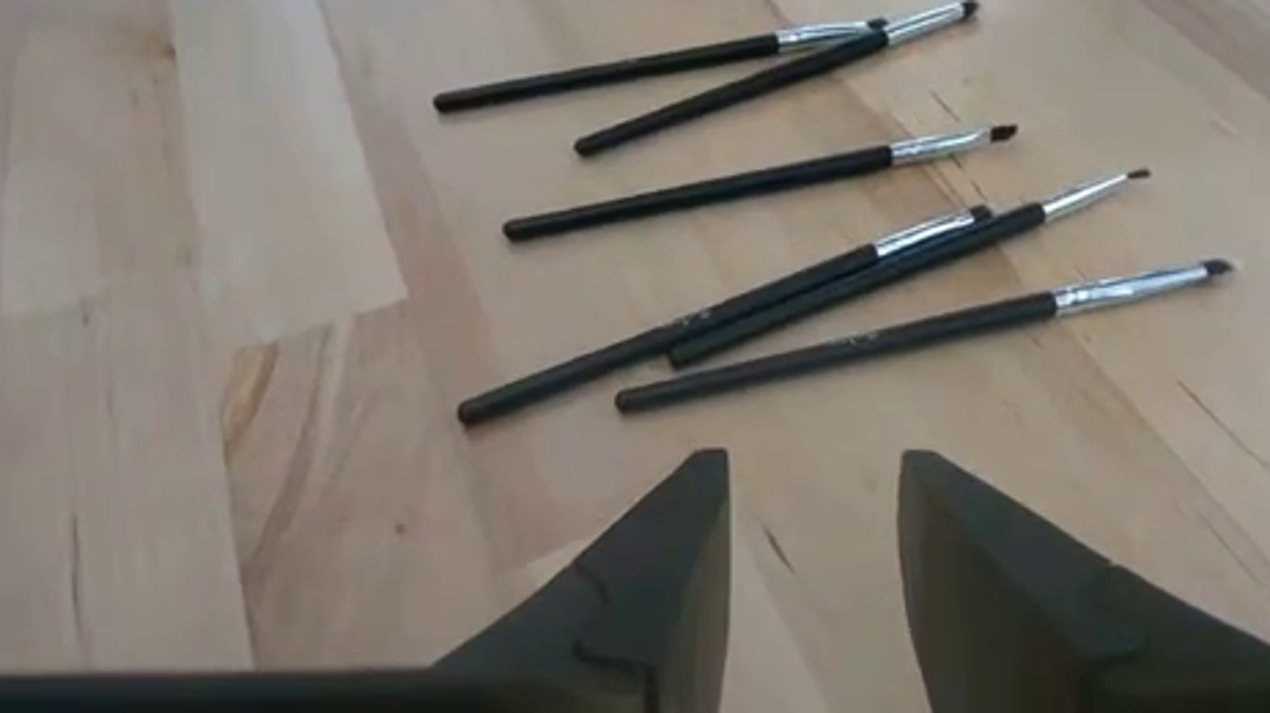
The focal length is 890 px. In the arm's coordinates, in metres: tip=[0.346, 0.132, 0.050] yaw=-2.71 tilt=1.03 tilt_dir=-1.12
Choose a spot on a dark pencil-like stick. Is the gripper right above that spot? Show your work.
Dark pencil-like stick: at (1029, 308)
Spot straight below the gripper: (806, 672)
Offset right in the image: about 0.056 m
Offset up in the image: about 0.084 m
Image right, in the arm's axes = (cos(yaw), sin(yaw)) = (cos(-2.71), sin(-2.71)) = (-0.908, -0.418)
Image up, in the arm's axes = (-sin(yaw), cos(yaw)) = (0.418, -0.908)
Move = offset right * image right + offset up * image up = 0.056 * (-0.908, -0.418) + 0.084 * (0.418, -0.908) = (-0.016, -0.100) m
Goal = tip + move = (0.346, 0.132) + (-0.016, -0.100) = (0.330, 0.032) m
Length of the move = sqrt((-0.016)^2 + (-0.100)^2) = 0.101 m
Lined up (within 0.02 m)? 0.101 >= 0.02, so no
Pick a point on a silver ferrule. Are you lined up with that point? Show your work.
Silver ferrule: at (1125, 289)
Spot straight below the gripper: (806, 672)
Offset right in the image: about 0.083 m
Offset up in the image: about 0.092 m
Image right, in the arm's axes = (cos(yaw), sin(yaw)) = (cos(-2.71), sin(-2.71)) = (-0.908, -0.418)
Image up, in the arm's axes = (-sin(yaw), cos(yaw)) = (0.418, -0.908)
Move = offset right * image right + offset up * image up = 0.083 * (-0.908, -0.418) + 0.092 * (0.418, -0.908) = (-0.037, -0.118) m
Goal = tip + move = (0.346, 0.132) + (-0.037, -0.118) = (0.309, 0.014) m
Length of the move = sqrt((-0.037)^2 + (-0.118)^2) = 0.124 m
Lined up (within 0.02 m)? 0.124 >= 0.02, so no
